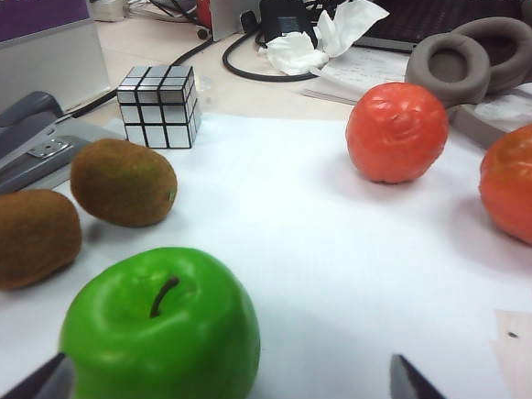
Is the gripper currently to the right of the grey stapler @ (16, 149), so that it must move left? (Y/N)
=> Y
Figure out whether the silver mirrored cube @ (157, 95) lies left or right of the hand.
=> left
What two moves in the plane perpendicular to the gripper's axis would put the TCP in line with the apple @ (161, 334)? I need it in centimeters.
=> 3.0 centimeters to the left, 3.8 centimeters down
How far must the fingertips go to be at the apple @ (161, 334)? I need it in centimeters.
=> 6.4 centimeters
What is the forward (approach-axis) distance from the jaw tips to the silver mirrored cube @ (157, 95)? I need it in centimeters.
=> 28.7 centimeters
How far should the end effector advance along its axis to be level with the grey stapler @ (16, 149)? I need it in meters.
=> 0.236 meters
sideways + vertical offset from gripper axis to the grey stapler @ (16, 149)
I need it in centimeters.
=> 19.0 centimeters to the left, 4.9 centimeters down
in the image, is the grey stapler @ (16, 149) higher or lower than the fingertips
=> higher
